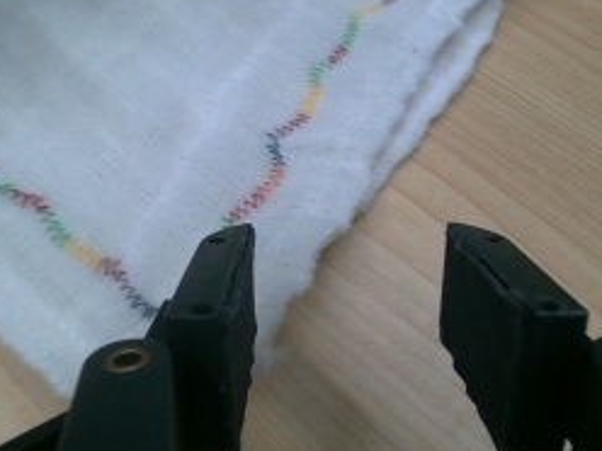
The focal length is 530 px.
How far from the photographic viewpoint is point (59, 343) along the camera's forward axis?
0.434ft

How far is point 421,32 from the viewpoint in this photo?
7.53 inches

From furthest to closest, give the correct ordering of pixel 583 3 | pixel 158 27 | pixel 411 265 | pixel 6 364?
pixel 583 3
pixel 158 27
pixel 411 265
pixel 6 364

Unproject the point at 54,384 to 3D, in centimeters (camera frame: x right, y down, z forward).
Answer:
(-6.0, 3.9, 12.7)

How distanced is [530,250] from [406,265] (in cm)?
4.0

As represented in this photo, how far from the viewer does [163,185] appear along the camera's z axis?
0.15 meters

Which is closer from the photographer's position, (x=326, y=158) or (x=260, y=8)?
(x=326, y=158)

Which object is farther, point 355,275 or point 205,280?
point 355,275

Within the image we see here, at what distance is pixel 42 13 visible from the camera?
0.611 ft

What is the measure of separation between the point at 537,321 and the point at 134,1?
181 millimetres

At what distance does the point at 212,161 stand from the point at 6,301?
0.07 m

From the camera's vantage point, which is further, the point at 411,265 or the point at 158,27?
the point at 158,27

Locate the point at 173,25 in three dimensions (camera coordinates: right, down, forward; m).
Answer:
(-0.045, -0.070, 0.185)

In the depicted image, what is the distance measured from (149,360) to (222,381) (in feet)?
0.03

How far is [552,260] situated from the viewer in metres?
0.16

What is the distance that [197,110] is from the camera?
0.17m

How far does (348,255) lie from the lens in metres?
0.15

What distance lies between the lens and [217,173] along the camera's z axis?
0.16 m

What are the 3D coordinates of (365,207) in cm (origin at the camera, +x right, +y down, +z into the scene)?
(2.0, -0.5, 16.0)

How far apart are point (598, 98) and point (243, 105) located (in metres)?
0.13

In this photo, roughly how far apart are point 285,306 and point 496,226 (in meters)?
0.07

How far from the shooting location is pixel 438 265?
6.05 inches

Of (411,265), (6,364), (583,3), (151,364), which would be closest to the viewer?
(151,364)
